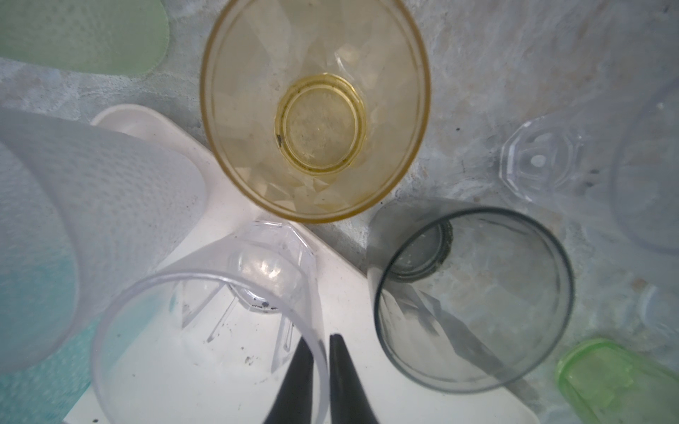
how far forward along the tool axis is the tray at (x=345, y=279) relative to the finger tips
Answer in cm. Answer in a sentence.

The forward distance from the fingertips along the approach axis to the tray at (x=345, y=279) is 7.1 centimeters.

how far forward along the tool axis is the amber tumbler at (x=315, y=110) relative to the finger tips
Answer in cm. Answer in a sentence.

The forward distance from the fingertips along the approach axis to the amber tumbler at (x=315, y=110) is 9.7 centimeters.

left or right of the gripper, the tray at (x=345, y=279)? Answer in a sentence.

Relative to the gripper, the tray at (x=345, y=279) is on the right.

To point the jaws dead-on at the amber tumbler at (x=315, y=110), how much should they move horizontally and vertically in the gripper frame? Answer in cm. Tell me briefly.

Shift 0.2 centimeters left and 7.3 centimeters up.

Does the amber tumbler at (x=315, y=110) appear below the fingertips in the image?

No.

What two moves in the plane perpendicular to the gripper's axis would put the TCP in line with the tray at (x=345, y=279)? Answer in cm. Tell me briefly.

Go 1.8 centimeters right and 3.1 centimeters down.

